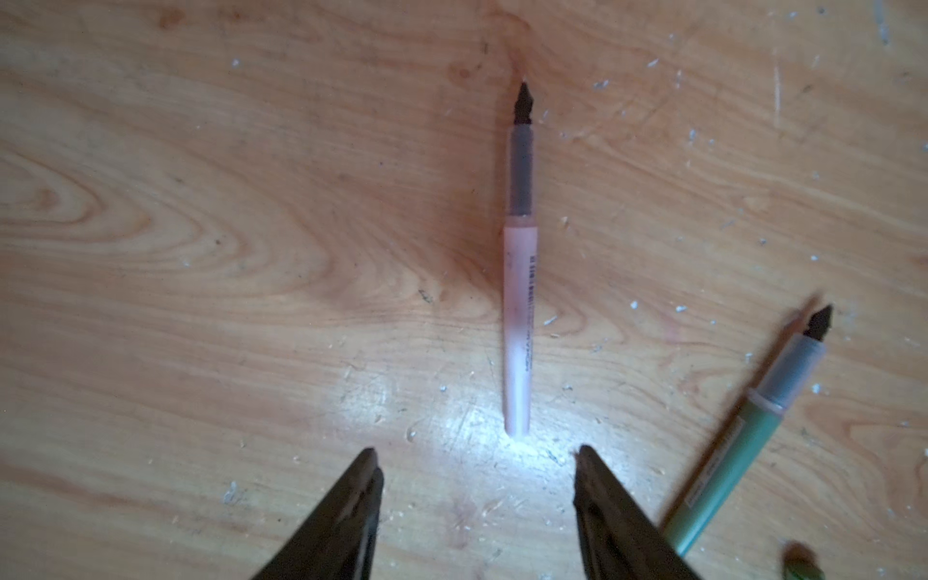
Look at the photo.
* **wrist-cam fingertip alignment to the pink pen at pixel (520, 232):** right: 18 mm and up: 51 mm
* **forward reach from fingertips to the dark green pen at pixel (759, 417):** 30 mm
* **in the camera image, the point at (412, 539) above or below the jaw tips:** below
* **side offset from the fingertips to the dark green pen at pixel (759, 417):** right: 115 mm
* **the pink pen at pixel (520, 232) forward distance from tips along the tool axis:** 44 mm
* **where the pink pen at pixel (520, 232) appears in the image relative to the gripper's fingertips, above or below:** above
